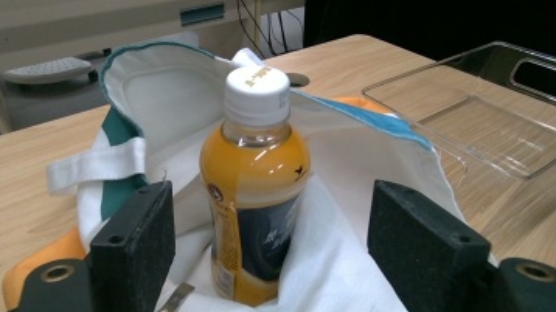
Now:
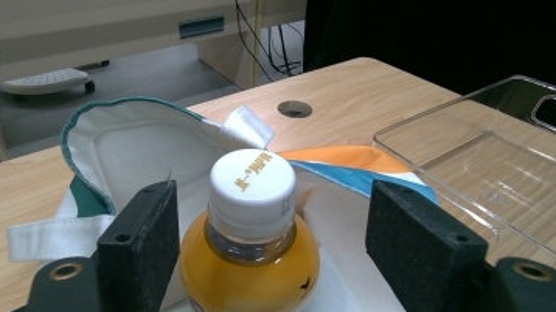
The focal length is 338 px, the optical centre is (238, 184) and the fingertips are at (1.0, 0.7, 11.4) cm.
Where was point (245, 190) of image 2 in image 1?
[252, 86]
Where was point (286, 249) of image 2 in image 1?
[284, 139]
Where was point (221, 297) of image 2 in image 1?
[234, 177]
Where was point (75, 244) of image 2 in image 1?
[110, 166]
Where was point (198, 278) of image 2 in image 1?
[216, 165]
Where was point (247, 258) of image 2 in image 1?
[254, 145]
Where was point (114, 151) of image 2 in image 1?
[139, 95]
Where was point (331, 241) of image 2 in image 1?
[325, 179]
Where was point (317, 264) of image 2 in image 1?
[308, 159]
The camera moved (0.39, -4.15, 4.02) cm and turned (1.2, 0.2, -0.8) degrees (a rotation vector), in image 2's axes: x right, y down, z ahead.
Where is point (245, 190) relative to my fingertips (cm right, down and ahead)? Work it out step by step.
In image 1: (252, 86)
Lens distortion: small
Without the rotation = (252, 86) rotated by (-1.2, -0.2, 0.8) degrees = (252, 94)
Parallax in y = 94 - 190 = -96 px
Pixels from centre = 94 - 184 = -90 px
Depth = (focal length * move down - pixels from centre * move ahead) / parallax = (338 * (-4.15) - (-90) * 4.02) / (-96) = (-1402.7 - (-361.8)) / (-96) = -1040.9 / (-96) = 10.8 cm
Right of the camera = (x - centre x) * depth / focal length = (245 - 238) * 10.8 / 338 = 0.2 cm
Down from the camera = (y - centre y) * depth / focal length = (190 - 184) * 10.8 / 338 = 0.2 cm
Offset = (right, down, depth) - fingertips = (0.2, 0.2, 10.8) - (1.0, 0.7, 11.4) = (-0.8, -0.5, -0.6) cm
Is that point where the fingertips would close? yes
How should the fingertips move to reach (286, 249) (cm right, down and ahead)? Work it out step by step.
In image 1: (284, 139)
Lens distortion: small
Without the rotation = (284, 139) rotated by (-1.2, -0.2, 0.8) degrees = (283, 147)
Parallax in y = 147 - 249 = -102 px
Pixels from centre = 147 - 184 = -37 px
Depth = (focal length * move down - pixels from centre * move ahead) / parallax = (338 * (-4.15) - (-37) * 4.02) / (-102) = (-1402.7 - (-148.74)) / (-102) = -1253.96 / (-102) = 12.3 cm
Right of the camera = (x - centre x) * depth / focal length = (286 - 238) * 12.3 / 338 = 1.7 cm
Down from the camera = (y - centre y) * depth / focal length = (249 - 184) * 12.3 / 338 = 2.4 cm
Offset = (right, down, depth) - fingertips = (1.7, 2.4, 12.3) - (1.0, 0.7, 11.4) = (0.7, 1.7, 0.9) cm
Is that point where the fingertips would close? no
